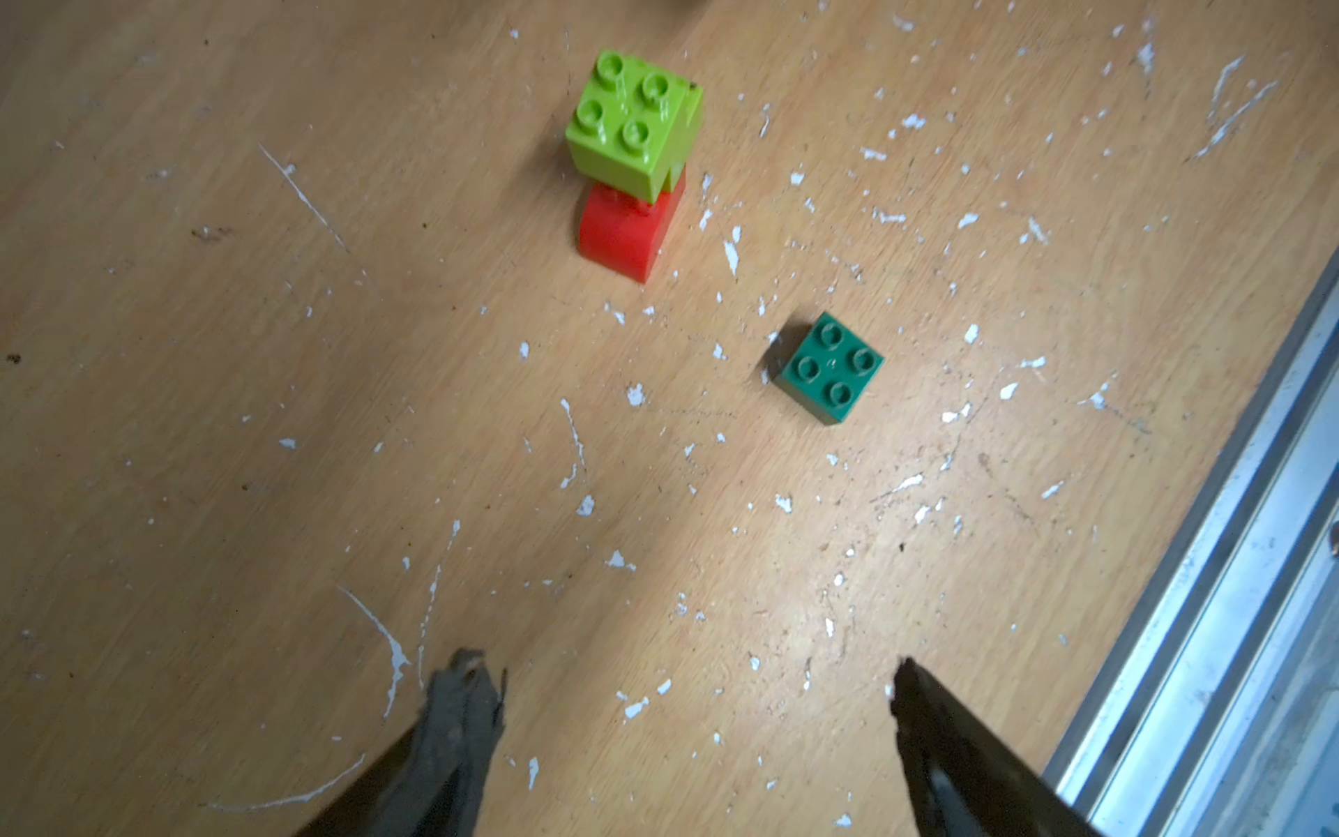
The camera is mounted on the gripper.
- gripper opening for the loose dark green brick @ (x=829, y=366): 3.1 cm
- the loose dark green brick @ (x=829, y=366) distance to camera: 19.2 cm
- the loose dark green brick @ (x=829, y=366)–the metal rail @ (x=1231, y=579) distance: 20.7 cm
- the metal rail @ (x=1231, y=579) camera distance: 21.0 cm
